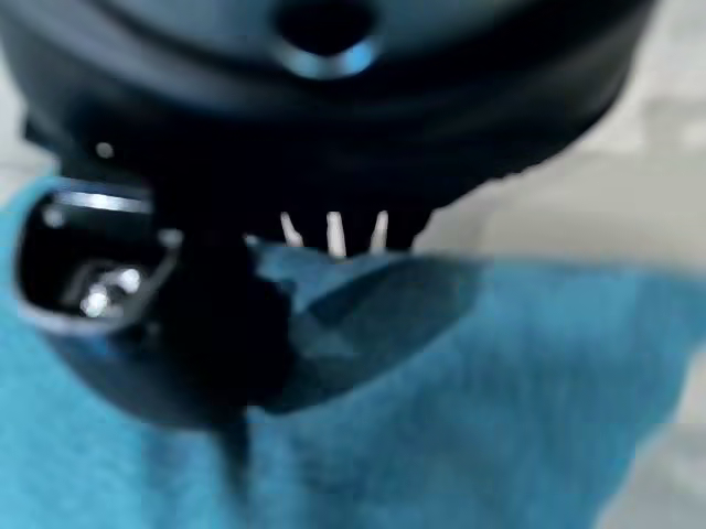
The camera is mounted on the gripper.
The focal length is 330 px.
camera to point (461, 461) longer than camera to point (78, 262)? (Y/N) Y.
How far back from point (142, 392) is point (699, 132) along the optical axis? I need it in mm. Roughly 70 mm.
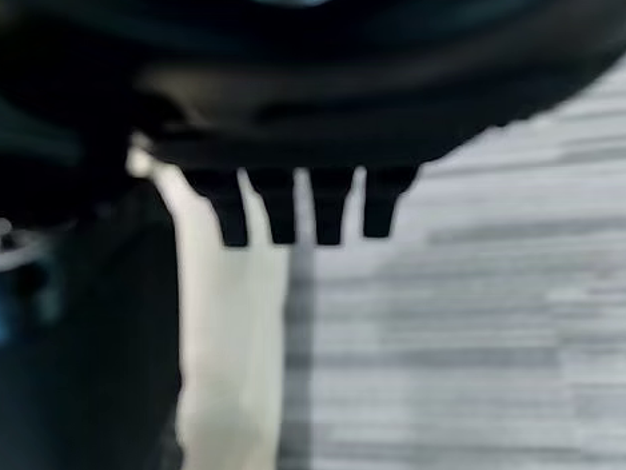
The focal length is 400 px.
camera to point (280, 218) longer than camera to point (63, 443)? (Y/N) Y.
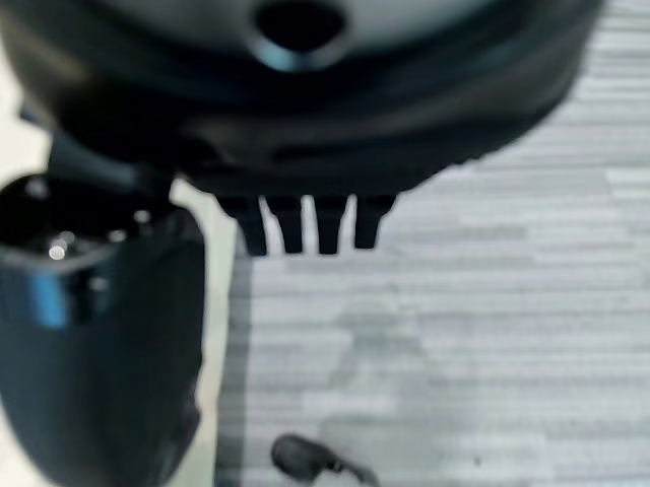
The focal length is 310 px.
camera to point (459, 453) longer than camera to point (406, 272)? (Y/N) N.
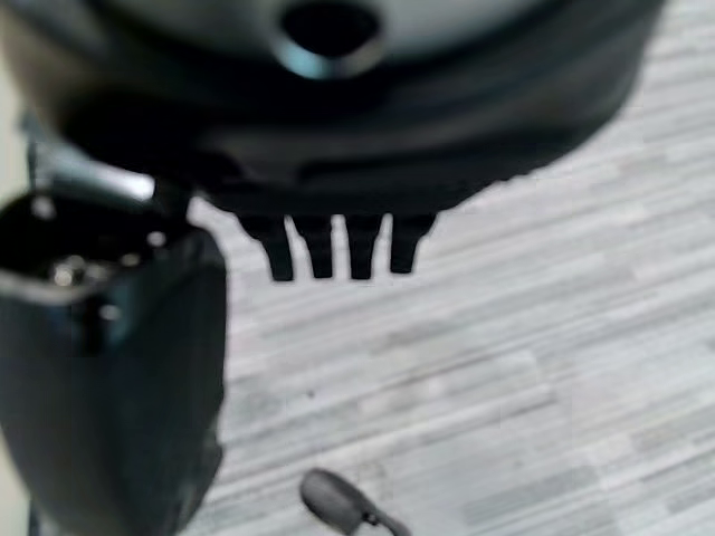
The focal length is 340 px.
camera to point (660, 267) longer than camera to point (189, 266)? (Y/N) Y.
